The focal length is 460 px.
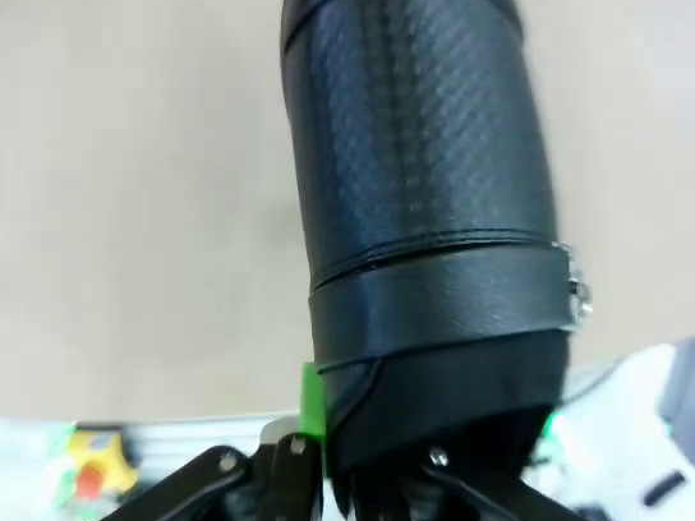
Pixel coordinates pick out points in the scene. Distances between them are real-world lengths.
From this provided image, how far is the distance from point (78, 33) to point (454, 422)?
0.967ft

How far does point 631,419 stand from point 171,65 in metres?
0.587

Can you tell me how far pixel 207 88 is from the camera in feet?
0.840

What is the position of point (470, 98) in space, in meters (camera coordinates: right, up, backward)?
(0.026, 0.034, -0.093)

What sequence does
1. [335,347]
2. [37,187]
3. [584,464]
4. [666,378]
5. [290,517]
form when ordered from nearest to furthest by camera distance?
[290,517] → [335,347] → [37,187] → [584,464] → [666,378]

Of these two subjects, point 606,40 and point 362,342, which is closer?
point 362,342

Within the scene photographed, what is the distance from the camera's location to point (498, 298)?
0.291 ft

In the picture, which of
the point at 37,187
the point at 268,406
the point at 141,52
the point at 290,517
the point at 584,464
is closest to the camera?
the point at 290,517

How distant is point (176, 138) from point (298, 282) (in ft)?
0.408

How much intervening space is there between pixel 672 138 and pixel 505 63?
286 mm

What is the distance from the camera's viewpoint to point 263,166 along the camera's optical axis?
0.279m

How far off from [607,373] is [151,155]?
0.554 metres

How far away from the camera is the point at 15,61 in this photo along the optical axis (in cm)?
23.3

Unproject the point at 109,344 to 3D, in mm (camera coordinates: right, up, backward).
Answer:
(-185, -65, -325)

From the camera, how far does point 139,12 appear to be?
9.13 inches

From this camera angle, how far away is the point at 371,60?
94mm

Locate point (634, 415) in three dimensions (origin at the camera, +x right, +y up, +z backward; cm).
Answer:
(35.1, -18.8, -46.9)

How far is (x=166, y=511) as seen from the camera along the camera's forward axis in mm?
79

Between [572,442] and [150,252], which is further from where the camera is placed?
[572,442]

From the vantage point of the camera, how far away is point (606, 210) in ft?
1.000

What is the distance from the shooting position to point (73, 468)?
19.23 inches

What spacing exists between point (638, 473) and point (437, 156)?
49.5 cm

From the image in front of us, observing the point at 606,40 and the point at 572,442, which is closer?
the point at 606,40
